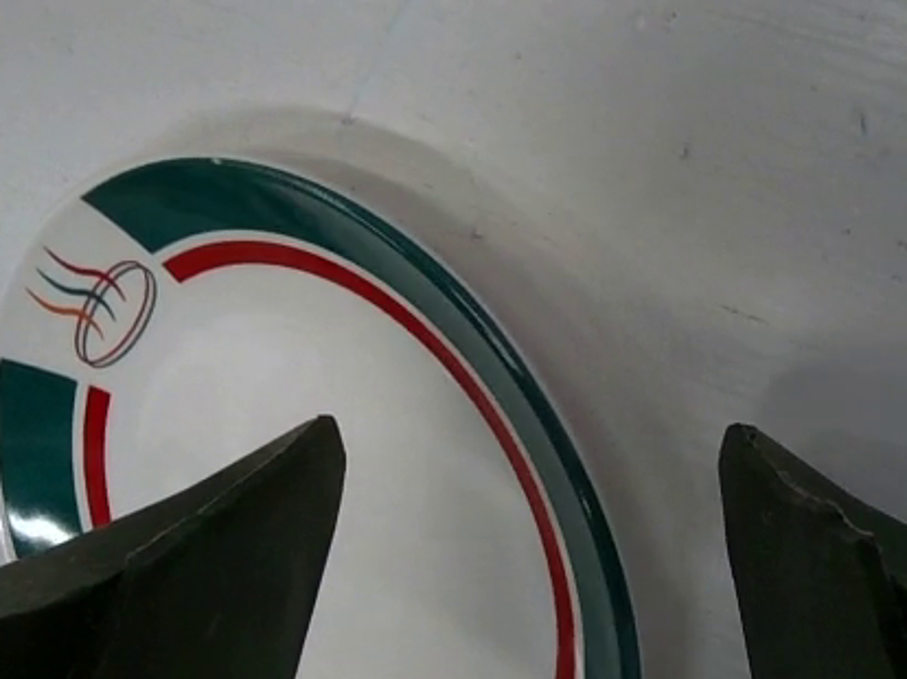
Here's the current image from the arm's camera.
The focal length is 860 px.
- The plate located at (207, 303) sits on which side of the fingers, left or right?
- left
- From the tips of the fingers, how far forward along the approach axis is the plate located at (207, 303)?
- 5.9 cm
